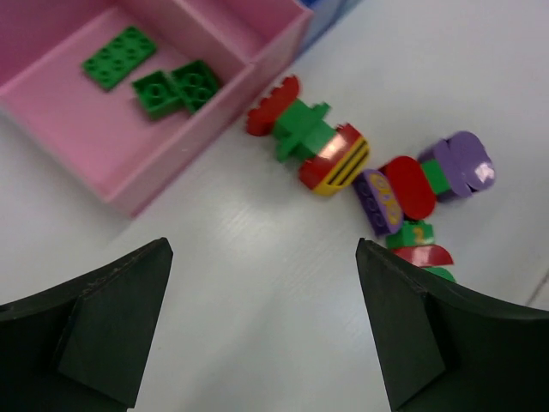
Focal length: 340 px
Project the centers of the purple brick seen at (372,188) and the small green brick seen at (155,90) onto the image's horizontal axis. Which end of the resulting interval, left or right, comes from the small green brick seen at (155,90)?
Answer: Left.
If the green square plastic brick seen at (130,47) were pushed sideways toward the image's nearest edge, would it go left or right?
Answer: Left.
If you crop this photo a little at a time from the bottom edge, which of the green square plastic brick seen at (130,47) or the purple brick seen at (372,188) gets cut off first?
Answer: The purple brick.
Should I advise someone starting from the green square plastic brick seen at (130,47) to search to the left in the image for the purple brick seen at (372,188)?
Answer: No.
